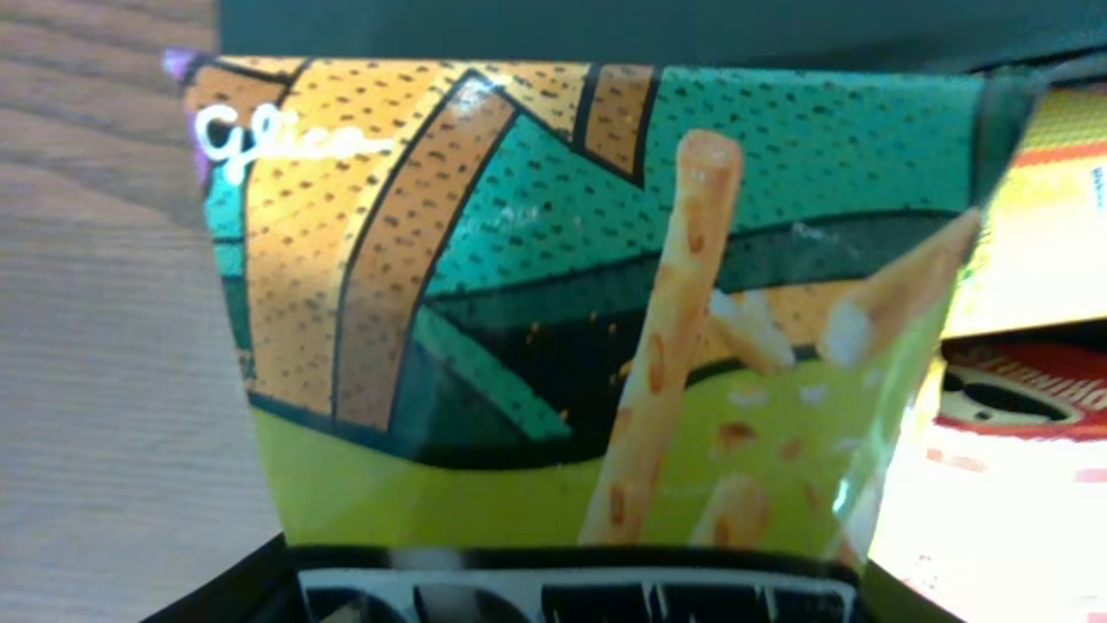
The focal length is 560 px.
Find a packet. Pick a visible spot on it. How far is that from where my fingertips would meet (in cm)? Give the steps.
Where the fingertips would meet: at (552, 512), depth ~ 9.5 cm
Packet: at (590, 270), depth ~ 4.9 cm
Forward = object depth - fingertip depth = 4.9 - 9.5 = -4.6 cm
Right of the fingertips ~ 0.4 cm
Down from the fingertips ~ -3.7 cm
Straight-line distance = sqrt(forward**2 + right**2 + down**2) = sqrt((-4.6)**2 + 0.4**2 + (-3.7)**2) = 5.9 cm
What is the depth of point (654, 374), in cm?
5.2
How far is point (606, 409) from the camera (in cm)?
5.2
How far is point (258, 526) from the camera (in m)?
0.190
